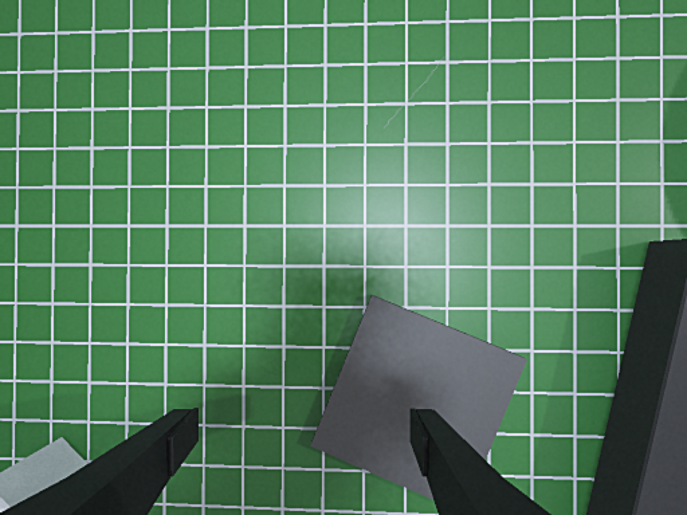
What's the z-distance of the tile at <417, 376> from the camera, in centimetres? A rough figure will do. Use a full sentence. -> The distance between the lens and the tile at <417, 376> is 17 cm.
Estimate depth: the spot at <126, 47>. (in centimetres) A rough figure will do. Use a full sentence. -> The camera sees the spot at <126, 47> at a depth of 18 cm.
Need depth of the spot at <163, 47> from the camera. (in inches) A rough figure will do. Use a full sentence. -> The spot at <163, 47> lies at roughly 7 in from the camera.
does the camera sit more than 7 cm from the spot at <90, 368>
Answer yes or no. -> Yes.
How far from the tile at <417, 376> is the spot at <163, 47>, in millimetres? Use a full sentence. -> Measured point to point, the spot at <163, 47> and the tile at <417, 376> are 192 mm apart.
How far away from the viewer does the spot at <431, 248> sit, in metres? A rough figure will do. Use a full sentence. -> The estimated depth of the spot at <431, 248> from the camera is 0.17 m.
